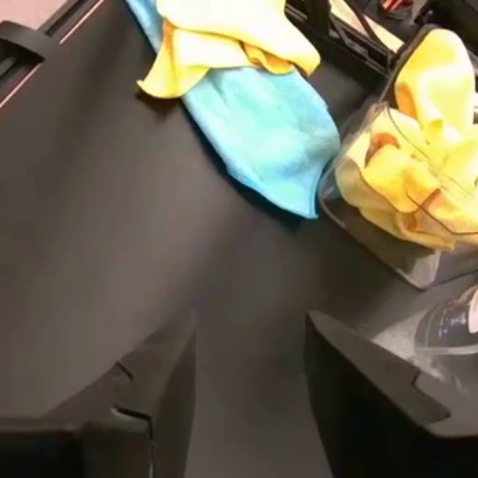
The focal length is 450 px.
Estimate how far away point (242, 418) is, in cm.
27.9
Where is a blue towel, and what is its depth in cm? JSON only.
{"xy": [260, 114], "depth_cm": 42.0}
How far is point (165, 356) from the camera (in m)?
0.078
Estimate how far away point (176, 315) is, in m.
0.294
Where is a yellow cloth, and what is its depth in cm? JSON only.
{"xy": [224, 33], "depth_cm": 41.9}
